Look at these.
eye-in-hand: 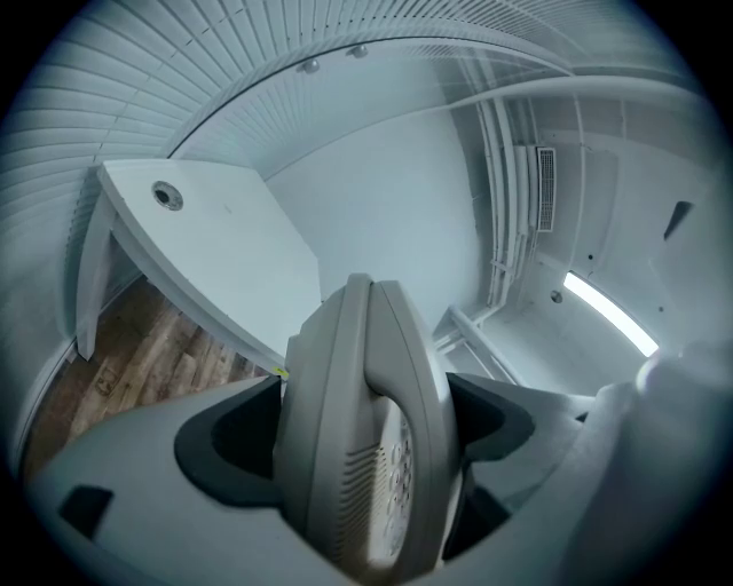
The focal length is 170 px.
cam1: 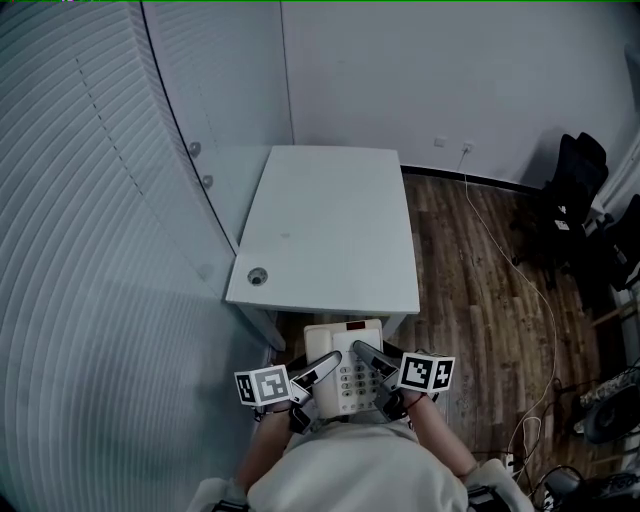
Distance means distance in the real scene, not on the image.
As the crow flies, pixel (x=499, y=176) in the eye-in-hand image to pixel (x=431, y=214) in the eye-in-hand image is 0.86 m.
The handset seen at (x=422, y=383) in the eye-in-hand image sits 0.08 m from the camera.
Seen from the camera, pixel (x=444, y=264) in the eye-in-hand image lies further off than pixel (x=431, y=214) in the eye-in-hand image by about 0.46 m.
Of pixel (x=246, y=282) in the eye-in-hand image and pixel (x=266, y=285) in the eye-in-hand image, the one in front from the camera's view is pixel (x=246, y=282) in the eye-in-hand image.
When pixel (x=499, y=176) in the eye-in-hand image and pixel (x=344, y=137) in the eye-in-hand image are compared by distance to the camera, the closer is pixel (x=344, y=137) in the eye-in-hand image.
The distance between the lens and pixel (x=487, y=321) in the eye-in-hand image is 2.52 m.
